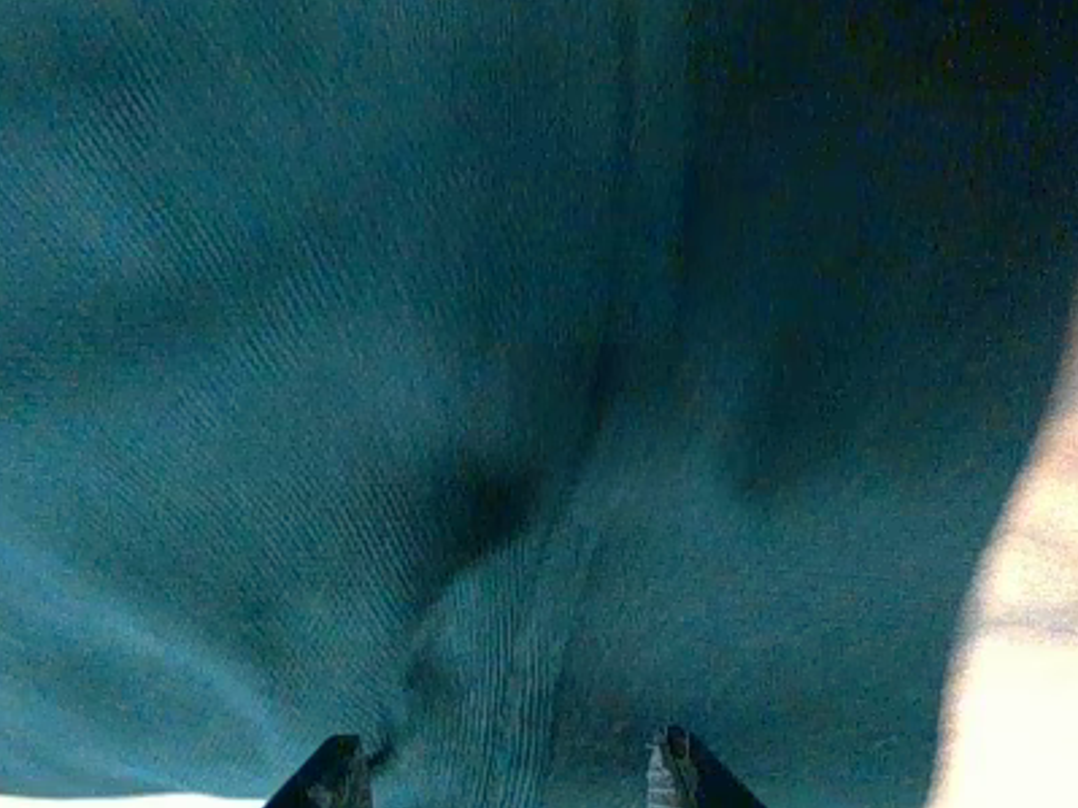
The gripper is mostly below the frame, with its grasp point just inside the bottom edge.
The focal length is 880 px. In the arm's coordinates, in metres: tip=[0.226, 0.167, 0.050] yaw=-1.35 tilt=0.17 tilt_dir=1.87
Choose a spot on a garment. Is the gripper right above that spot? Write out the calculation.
Garment: at (387, 371)
Where the gripper would land: (562, 546)
Gap right in the picture ≈ -0.027 m
Gap up in the picture ≈ 0.029 m
Picture right, in the arm's axes = (cos(yaw), sin(yaw)) = (cos(-1.35), sin(-1.35)) = (0.219, -0.976)
Picture up, in the arm's axes = (-sin(yaw), cos(yaw)) = (0.976, 0.219)
Move = gap right · picture right + gap up · picture up = -0.027 · (0.219, -0.976) + 0.029 · (0.976, 0.219) = (0.022, 0.033) m
Goal = tip + move = (0.226, 0.167) + (0.022, 0.033) = (0.248, 0.200) m
Length of the move = √(0.022² + 0.033²) = 0.040 m
Lined up (within 0.02 m)? 0.040 ≥ 0.02, so no
